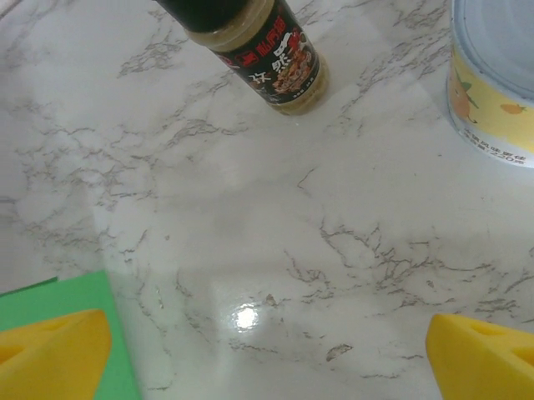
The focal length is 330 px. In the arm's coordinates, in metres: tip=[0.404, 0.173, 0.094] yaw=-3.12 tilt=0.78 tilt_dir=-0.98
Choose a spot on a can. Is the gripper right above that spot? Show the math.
Can: at (496, 75)
Where the gripper would land: (345, 305)
Offset right in the image ≈ 0.064 m
Offset up in the image ≈ 0.071 m
Image right, in the arm's axes = (cos(yaw), sin(yaw)) = (cos(-3.12), sin(-3.12)) = (-1.000, -0.022)
Image up, in the arm's axes = (-sin(yaw), cos(yaw)) = (0.022, -1.000)
Move = offset right × image right + offset up × image up = 0.064 × (-1.000, -0.022) + 0.071 × (0.022, -1.000) = (-0.062, -0.072) m
Goal = tip + move = (0.404, 0.173) + (-0.062, -0.072) = (0.342, 0.101) m
Length of the move = √((-0.062)² + (-0.072)²) = 0.095 m
Lined up (within 0.02 m)? 0.095 ≥ 0.02, so no
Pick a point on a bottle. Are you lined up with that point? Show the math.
Bottle: at (267, 58)
Where the gripper would land: (345, 305)
Offset right in the image ≈ -0.013 m
Offset up in the image ≈ 0.104 m
Image right, in the arm's axes = (cos(yaw), sin(yaw)) = (cos(-3.12), sin(-3.12)) = (-1.000, -0.022)
Image up, in the arm's axes = (-sin(yaw), cos(yaw)) = (0.022, -1.000)
Move = offset right × image right + offset up × image up = -0.013 × (-1.000, -0.022) + 0.104 × (0.022, -1.000) = (0.015, -0.104) m
Goal = tip + move = (0.404, 0.173) + (0.015, -0.104) = (0.419, 0.069) m
Length of the move = √(0.015² + (-0.104)²) = 0.105 m
Lined up (within 0.02 m)? 0.105 ≥ 0.02, so no
